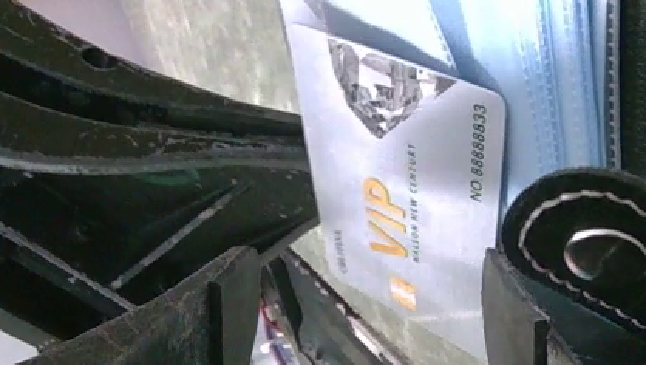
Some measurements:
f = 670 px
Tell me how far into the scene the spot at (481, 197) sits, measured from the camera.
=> 0.135 m
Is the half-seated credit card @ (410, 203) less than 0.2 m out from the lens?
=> yes
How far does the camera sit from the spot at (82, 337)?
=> 0.100 m
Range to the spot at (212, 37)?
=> 0.367 m
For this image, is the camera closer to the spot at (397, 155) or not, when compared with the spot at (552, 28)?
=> no
